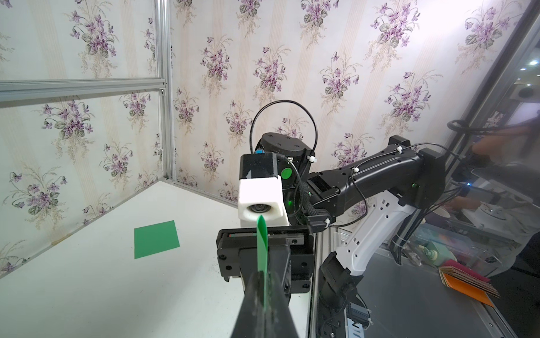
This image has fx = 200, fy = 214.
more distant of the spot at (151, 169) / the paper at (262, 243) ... the spot at (151, 169)
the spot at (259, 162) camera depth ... 15.7 centimetres
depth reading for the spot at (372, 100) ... 64.4 centimetres
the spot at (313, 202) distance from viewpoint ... 30.1 centimetres
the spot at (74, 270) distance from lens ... 48.7 centimetres
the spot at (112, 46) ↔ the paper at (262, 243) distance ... 77.0 centimetres
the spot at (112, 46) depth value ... 58.6 centimetres
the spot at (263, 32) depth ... 65.9 centimetres
